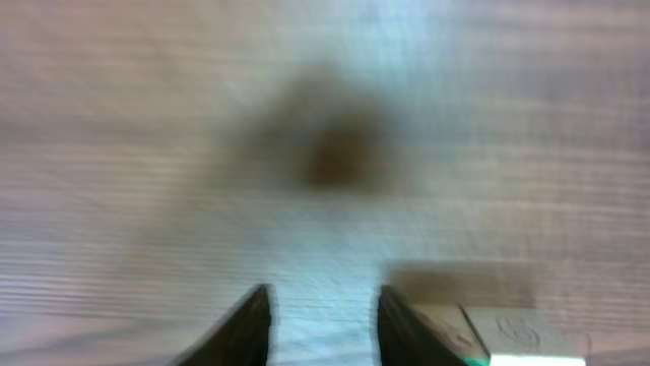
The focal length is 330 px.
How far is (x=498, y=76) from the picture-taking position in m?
0.119

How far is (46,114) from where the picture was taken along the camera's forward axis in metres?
0.133

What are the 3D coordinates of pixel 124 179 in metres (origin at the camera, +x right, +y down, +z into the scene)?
(-0.083, -0.001, 0.137)

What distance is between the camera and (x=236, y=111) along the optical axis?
128 mm

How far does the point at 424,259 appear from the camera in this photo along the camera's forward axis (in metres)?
0.135

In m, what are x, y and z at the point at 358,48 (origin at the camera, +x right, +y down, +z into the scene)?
(0.013, -0.049, 0.120)

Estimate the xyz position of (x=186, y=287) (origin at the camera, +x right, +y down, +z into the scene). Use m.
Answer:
(-0.060, 0.047, 0.145)

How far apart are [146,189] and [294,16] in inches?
3.59

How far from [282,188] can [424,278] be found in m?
0.069

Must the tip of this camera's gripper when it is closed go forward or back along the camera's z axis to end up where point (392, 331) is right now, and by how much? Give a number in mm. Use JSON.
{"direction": "back", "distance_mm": 22}

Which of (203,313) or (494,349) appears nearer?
(494,349)

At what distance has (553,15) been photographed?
0.114 metres

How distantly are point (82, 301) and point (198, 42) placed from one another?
0.421 ft

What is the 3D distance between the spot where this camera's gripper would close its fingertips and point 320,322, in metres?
0.056

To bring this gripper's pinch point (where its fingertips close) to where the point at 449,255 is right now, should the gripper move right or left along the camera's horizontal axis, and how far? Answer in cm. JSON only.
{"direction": "right", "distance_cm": 5.2}

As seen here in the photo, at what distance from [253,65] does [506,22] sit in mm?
92

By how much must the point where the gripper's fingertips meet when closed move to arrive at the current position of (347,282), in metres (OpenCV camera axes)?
(0.011, 0.007, 0.044)

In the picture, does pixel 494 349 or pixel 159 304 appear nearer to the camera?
pixel 494 349

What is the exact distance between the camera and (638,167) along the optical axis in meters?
0.122

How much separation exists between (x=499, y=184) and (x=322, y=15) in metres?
0.092

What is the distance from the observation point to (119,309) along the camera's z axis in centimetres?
15.0

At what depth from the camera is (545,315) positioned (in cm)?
13.6

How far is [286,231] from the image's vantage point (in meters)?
0.136
